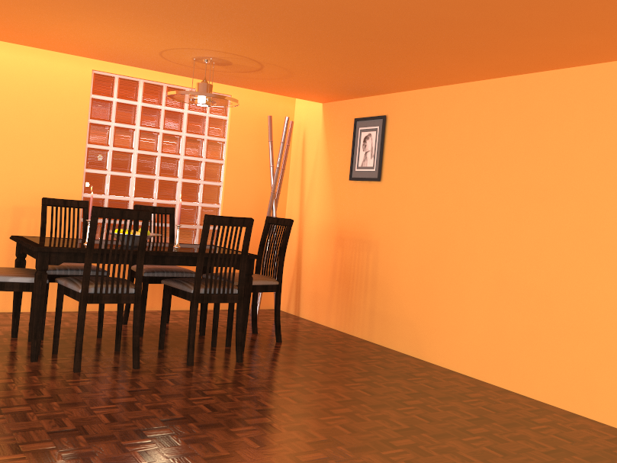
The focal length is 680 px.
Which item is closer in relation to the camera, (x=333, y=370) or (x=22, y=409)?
(x=22, y=409)

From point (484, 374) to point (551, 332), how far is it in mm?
528

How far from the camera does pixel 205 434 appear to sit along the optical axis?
2579 mm

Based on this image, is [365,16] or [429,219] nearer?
[365,16]

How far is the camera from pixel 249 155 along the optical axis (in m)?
5.51

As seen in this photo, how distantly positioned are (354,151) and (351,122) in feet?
0.78

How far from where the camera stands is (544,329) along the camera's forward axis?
3446 mm

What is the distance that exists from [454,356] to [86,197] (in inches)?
109

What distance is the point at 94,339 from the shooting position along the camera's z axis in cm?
403

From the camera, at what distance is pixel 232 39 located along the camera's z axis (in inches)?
137

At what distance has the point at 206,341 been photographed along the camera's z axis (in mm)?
4239

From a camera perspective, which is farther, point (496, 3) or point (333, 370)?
point (333, 370)

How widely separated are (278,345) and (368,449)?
178 centimetres

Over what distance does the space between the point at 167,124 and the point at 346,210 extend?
1507 millimetres

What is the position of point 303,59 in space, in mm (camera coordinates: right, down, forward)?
(-25, -971, 3796)

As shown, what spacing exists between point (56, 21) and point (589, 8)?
8.39 feet

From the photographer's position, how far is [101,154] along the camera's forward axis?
4911 millimetres

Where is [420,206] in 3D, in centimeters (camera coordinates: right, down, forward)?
(72, -16, 430)

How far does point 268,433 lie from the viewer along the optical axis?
8.66ft

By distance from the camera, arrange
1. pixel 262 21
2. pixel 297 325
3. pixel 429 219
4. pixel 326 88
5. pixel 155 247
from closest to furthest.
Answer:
1. pixel 262 21
2. pixel 155 247
3. pixel 429 219
4. pixel 326 88
5. pixel 297 325

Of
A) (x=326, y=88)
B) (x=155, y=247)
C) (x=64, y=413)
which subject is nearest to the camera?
(x=64, y=413)

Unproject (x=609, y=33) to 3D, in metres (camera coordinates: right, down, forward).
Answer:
(1.24, -0.82, 2.74)

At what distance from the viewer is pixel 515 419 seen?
309 cm
